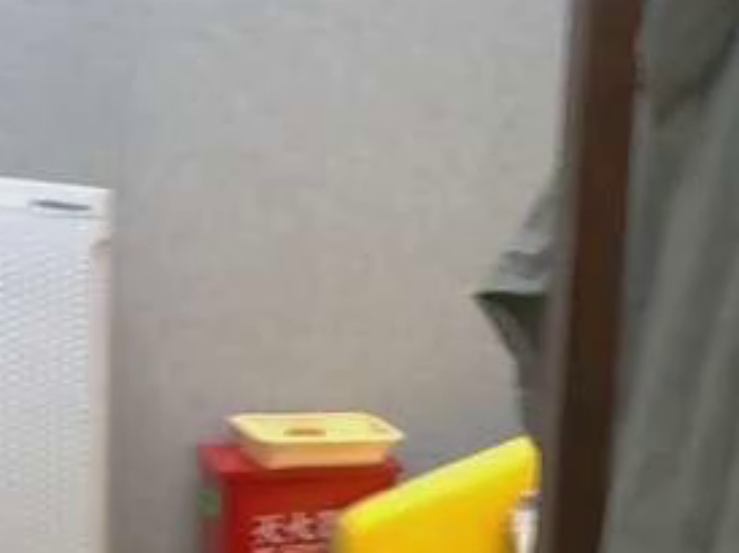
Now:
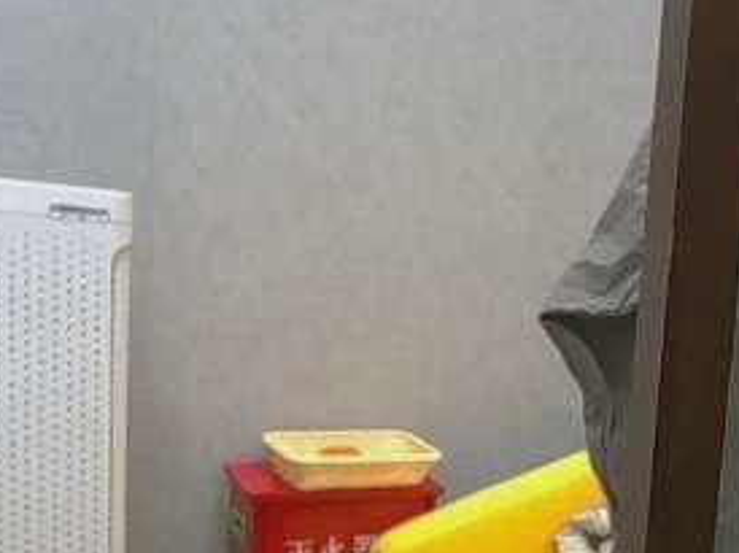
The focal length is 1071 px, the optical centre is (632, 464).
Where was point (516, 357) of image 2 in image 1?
[469, 342]
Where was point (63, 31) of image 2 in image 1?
[39, 35]
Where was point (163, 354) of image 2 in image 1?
[135, 341]
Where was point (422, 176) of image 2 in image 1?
[381, 173]
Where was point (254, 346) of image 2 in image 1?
[223, 334]
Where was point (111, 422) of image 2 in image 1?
[91, 403]
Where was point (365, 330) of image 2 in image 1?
[328, 319]
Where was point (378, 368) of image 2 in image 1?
[341, 354]
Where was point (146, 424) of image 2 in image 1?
[120, 408]
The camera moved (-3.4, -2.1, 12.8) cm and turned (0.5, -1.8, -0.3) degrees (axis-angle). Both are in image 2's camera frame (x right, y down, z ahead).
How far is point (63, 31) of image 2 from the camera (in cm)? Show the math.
In image 1: (39, 35)
Lens distortion: too large to triangulate
Depth ≈ 157.3 cm
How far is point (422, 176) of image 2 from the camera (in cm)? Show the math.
In image 1: (381, 173)
Lens distortion: small
Corrected for the turn = (381, 173) rotated by (-0.5, 1.8, 0.3) degrees = (418, 184)
Shift in y = 184 − 176 = 8 px, too small to triangulate
Depth ≈ 192.0 cm
